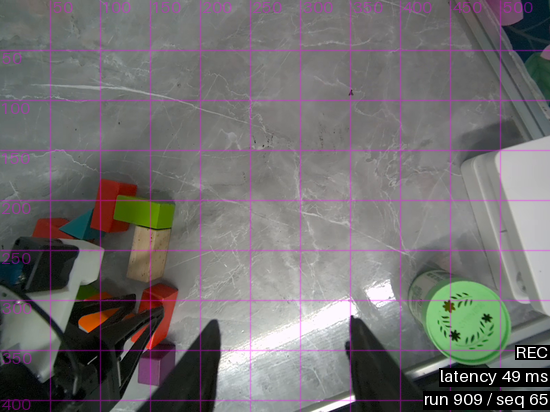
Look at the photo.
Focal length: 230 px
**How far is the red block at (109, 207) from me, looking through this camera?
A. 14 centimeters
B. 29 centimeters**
B. 29 centimeters

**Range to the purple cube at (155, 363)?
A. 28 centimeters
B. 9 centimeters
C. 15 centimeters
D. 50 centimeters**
A. 28 centimeters

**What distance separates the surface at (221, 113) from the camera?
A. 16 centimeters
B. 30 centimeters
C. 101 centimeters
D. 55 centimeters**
B. 30 centimeters

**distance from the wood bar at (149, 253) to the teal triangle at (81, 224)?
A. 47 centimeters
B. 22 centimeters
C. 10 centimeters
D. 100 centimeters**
C. 10 centimeters

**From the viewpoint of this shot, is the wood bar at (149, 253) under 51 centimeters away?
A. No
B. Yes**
B. Yes

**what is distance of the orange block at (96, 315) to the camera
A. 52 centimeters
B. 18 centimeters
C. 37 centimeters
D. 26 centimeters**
D. 26 centimeters

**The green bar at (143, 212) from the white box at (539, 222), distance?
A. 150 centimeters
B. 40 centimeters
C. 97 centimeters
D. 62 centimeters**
B. 40 centimeters

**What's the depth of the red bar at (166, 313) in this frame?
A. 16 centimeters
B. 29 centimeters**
B. 29 centimeters

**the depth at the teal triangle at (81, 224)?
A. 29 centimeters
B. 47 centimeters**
A. 29 centimeters

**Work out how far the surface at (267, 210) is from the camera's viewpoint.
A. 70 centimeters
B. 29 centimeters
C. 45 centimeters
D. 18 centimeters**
B. 29 centimeters

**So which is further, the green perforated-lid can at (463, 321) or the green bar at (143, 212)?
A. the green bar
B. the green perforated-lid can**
A. the green bar

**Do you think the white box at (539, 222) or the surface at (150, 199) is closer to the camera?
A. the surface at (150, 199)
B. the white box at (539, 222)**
B. the white box at (539, 222)

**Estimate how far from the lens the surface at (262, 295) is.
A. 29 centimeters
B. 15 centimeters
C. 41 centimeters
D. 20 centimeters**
A. 29 centimeters

